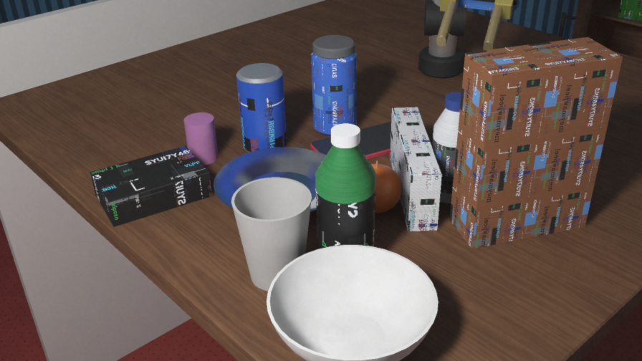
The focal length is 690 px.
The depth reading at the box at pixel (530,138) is 75.7 centimetres.
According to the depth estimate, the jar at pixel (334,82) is 101.2 centimetres from the camera.
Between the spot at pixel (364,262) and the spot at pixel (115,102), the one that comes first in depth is the spot at pixel (364,262).
